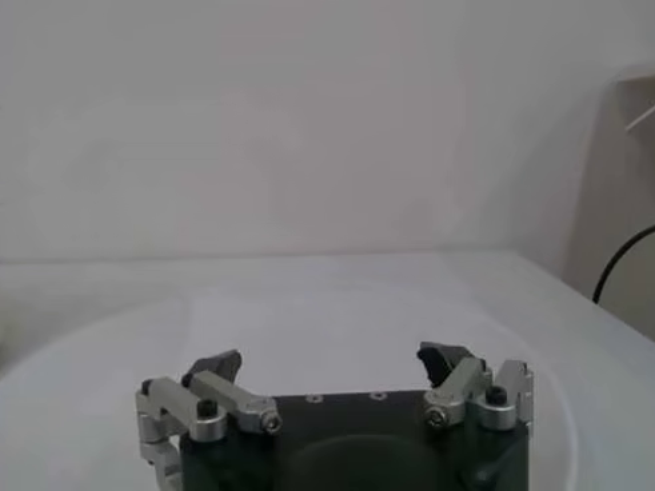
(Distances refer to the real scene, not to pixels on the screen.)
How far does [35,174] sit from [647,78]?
735 mm

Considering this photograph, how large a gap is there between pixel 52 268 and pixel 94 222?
0.084m

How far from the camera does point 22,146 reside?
0.556m

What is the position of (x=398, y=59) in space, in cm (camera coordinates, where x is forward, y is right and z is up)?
(52.2, 8.2, 21.8)

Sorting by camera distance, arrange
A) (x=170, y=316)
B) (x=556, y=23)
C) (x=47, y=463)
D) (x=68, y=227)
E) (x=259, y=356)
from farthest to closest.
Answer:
1. (x=68, y=227)
2. (x=556, y=23)
3. (x=170, y=316)
4. (x=259, y=356)
5. (x=47, y=463)

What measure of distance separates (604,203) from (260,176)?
0.437 meters

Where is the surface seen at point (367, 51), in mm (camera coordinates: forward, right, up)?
(519, 46, 227)

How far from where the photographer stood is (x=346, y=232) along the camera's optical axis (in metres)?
0.587

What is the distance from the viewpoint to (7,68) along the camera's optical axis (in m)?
0.528

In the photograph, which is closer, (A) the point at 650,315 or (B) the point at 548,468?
(B) the point at 548,468

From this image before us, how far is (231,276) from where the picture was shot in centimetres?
51.7

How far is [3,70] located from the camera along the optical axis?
1.734 feet

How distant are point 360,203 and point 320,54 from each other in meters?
0.186

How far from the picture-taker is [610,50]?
0.519 metres

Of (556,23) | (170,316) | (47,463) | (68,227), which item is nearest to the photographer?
(47,463)

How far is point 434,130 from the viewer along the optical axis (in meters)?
0.546

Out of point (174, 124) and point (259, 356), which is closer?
point (259, 356)

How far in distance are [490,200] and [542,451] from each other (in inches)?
16.09

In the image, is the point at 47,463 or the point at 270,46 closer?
the point at 47,463

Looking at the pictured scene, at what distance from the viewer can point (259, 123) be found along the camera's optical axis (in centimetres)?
54.5

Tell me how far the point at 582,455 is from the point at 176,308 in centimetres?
30.3

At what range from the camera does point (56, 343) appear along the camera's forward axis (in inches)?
11.37

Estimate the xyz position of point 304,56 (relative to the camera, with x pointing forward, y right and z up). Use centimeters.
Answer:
(52.1, -2.8, 22.2)
